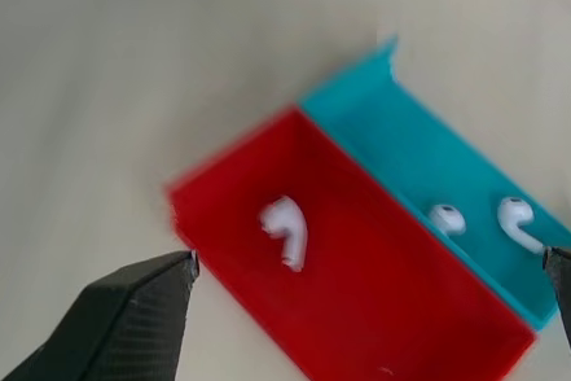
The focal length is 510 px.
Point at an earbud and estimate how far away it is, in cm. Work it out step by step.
Pixel: (515, 213)
Edge pixels: (509, 198), (527, 249)
Size in the image = √((527 - 509)² + (249 - 198)²) = 54 px
Actual size ≈ 3.2 cm
Distance from the camera = focal length · actual size / size in the image = 510 · 3.2 / 54 = 30.2 cm
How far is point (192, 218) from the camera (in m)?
0.264
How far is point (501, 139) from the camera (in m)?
0.332
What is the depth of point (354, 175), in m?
0.268
